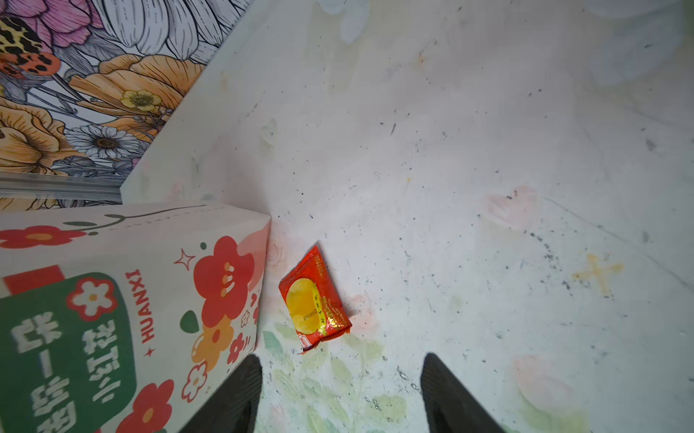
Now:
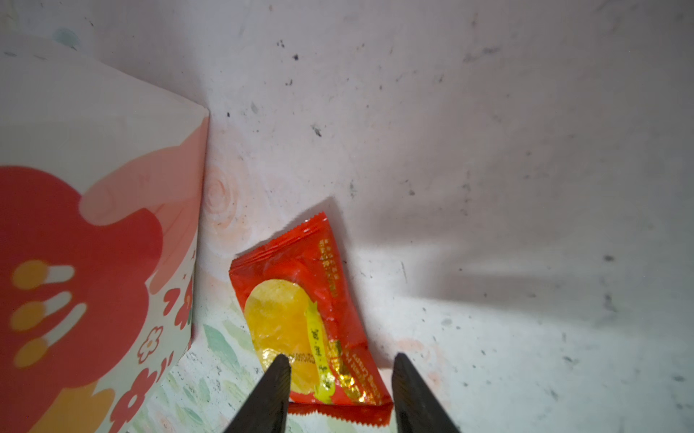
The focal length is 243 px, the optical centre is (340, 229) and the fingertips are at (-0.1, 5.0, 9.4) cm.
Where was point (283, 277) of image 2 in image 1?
[302, 277]
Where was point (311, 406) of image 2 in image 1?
[318, 340]
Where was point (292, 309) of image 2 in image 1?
[306, 291]
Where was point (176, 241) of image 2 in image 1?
[257, 270]
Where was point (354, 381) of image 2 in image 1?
[334, 317]
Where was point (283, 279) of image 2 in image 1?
[302, 278]
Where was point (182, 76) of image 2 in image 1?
[260, 205]
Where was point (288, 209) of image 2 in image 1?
[303, 250]
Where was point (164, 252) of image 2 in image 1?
[254, 272]
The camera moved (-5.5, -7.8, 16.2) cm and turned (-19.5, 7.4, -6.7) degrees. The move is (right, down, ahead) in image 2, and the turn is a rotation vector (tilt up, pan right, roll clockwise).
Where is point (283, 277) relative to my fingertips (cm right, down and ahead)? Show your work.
Match in image 1: (302, 277)
Lens distortion: small
Corrected for the turn = (302, 277) rotated by (19.5, -7.4, 6.7) degrees = (268, 187)
Disparity in y = 187 - 277 = -90 px
Pixels from centre = 187 - 229 = -42 px
Depth = (focal length * move down - pixels from centre * move ahead) / disparity = (243 * (-7.8) - (-42) * 16.2) / (-90) = (-1895.4 - (-680.4)) / (-90) = -1215 / (-90) = 13.5 cm
Right of the camera ≈ -3.2 cm
Down from the camera ≈ 2.5 cm
Offset = (right, down, depth) - fingertips = (-3.2, 2.5, 13.5) - (-0.1, 5.0, 9.4) = (-3.1, -2.5, 4.1) cm
Between the fingers? no
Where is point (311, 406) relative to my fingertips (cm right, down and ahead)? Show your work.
Match in image 1: (318, 340)
Lens distortion: small
Corrected for the turn = (318, 340) rotated by (19.5, -7.4, 6.7) degrees = (281, 247)
Disparity in y = 247 - 406 = -159 px
Pixels from centre = 247 - 229 = 18 px
Depth = (focal length * move down - pixels from centre * move ahead) / disparity = (243 * (-7.8) - 18 * 16.2) / (-159) = (-1895.4 - 291.6) / (-159) = -2187 / (-159) = 13.8 cm
Right of the camera ≈ -1.6 cm
Down from the camera ≈ 9.4 cm
Offset = (right, down, depth) - fingertips = (-1.6, 9.4, 13.8) - (-0.1, 5.0, 9.4) = (-1.5, 4.4, 4.4) cm
Between the fingers? no
